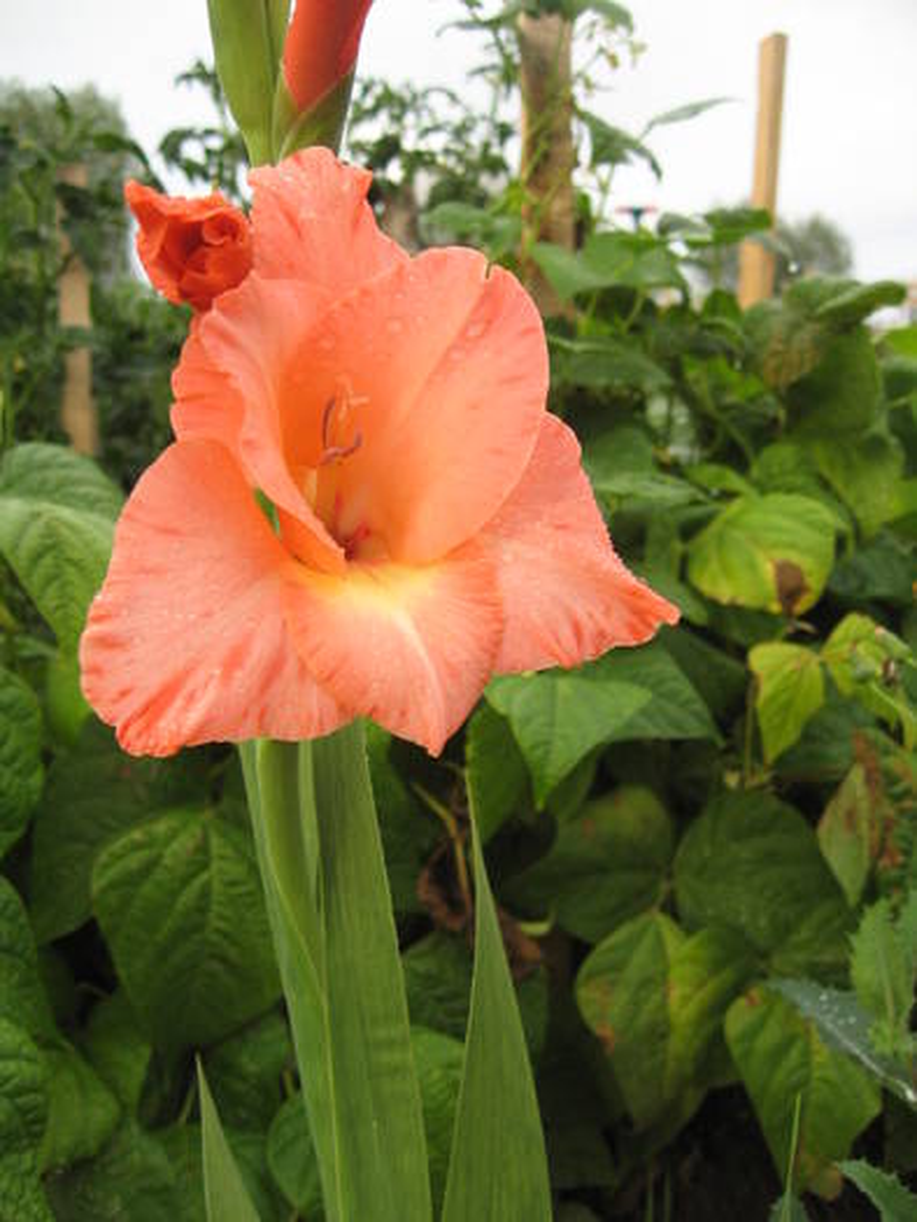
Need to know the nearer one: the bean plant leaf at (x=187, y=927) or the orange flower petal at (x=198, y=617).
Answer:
the orange flower petal
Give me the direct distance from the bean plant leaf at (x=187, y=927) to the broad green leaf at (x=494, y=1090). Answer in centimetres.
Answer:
~19.1 centimetres
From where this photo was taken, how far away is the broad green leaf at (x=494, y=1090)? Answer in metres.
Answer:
~0.375 metres
